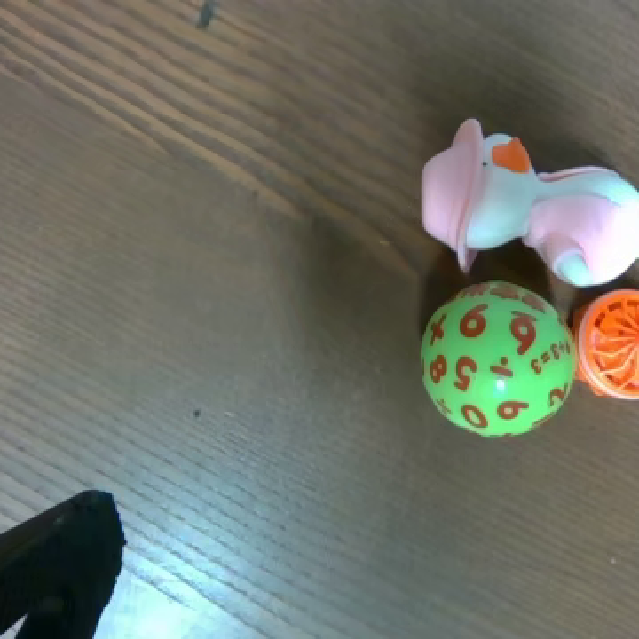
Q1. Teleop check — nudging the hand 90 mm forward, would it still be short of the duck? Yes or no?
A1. Yes

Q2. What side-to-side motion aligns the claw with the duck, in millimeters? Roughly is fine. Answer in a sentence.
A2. The off-center distance of the duck from the gripper centerline is 84 mm to the right.

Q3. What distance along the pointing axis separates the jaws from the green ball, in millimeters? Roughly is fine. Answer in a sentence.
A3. Ignoring sideways offset, the green ball is ahead of the fingertips along the tool axis by 121 mm.

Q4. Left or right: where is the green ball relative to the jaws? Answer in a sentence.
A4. To center on the green ball, the arm must translate right.

